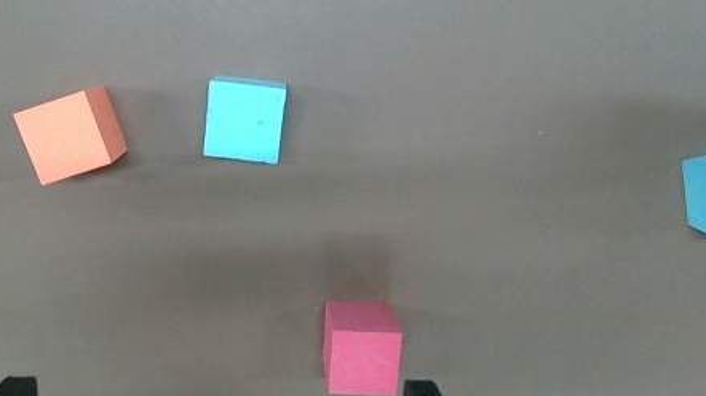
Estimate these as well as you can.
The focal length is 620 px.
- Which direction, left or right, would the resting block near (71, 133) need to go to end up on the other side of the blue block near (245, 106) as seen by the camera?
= right
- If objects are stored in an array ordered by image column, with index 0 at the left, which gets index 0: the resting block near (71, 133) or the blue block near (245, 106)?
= the resting block
